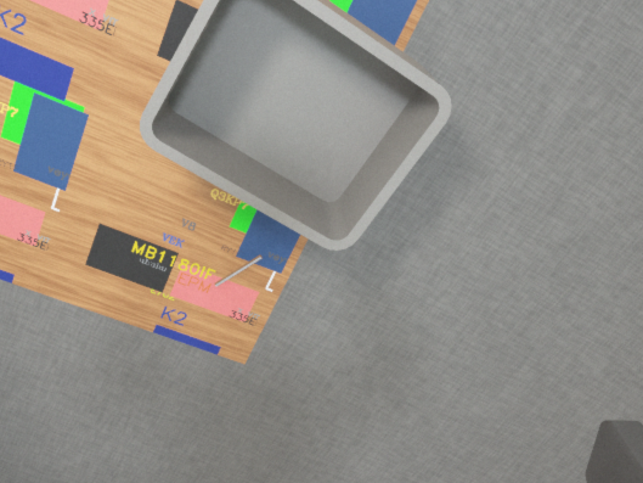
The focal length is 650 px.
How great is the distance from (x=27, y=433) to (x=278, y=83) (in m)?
0.383

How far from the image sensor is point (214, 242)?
0.490 meters

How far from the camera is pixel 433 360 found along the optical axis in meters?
0.550

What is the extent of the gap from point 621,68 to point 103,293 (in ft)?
1.347

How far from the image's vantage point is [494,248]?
1.661ft

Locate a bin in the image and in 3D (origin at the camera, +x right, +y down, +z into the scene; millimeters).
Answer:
[293,105], at (-19, -93, 444)

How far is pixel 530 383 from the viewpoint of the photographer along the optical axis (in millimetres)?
567

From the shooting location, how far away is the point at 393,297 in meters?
0.521

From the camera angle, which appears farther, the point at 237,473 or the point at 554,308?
the point at 237,473

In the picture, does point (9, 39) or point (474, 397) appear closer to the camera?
point (9, 39)

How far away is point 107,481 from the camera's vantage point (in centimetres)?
59.2

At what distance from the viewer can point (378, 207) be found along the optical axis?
1.347 ft

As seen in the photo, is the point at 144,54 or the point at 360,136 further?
the point at 360,136

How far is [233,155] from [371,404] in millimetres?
260

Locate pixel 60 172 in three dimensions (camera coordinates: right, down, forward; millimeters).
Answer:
(-187, -50, 458)

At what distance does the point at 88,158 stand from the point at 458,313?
12.22 inches

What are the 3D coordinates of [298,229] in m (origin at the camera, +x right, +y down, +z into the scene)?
(-0.015, -0.008, 0.414)

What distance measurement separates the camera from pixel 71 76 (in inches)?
16.92
